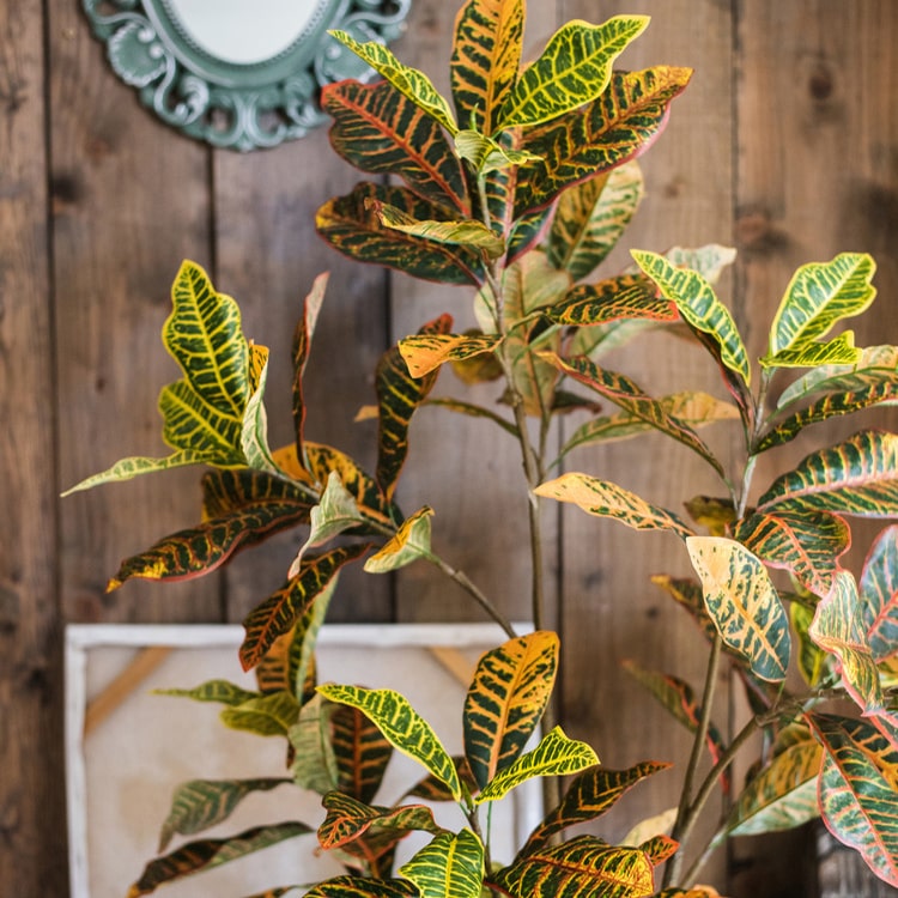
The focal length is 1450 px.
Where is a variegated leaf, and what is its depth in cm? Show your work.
Pixel: (401, 406)
Edge pixels: (394, 519), (428, 322)
Size in pixels = sqrt((428 - 394)^2 + (519 - 322)^2) = 200 px
True size ≈ 15.0 cm
Distance = focal length * true size / size in pixels = 1450 * 15.0 / 200 = 108.8 cm
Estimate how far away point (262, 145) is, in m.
1.338
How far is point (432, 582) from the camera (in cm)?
136.3
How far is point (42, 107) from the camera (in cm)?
136.2
